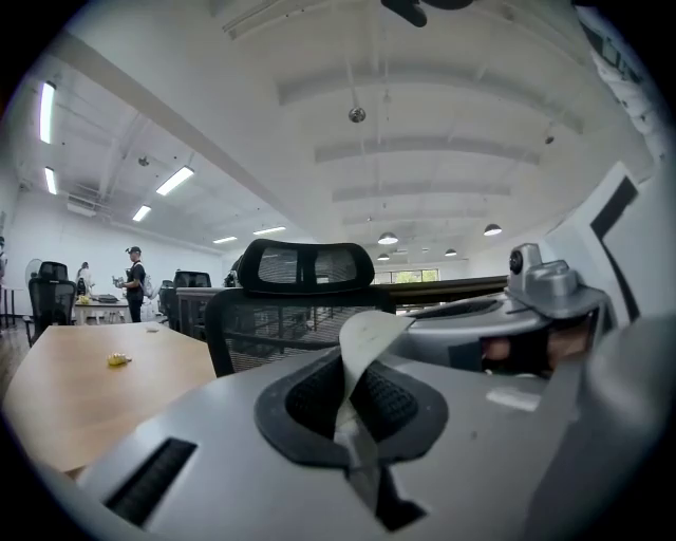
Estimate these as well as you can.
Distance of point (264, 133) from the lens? 147.4 cm.
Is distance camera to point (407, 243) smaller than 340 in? Yes.
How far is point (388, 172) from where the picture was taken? 339.7 cm.
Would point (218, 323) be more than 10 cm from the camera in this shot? Yes.
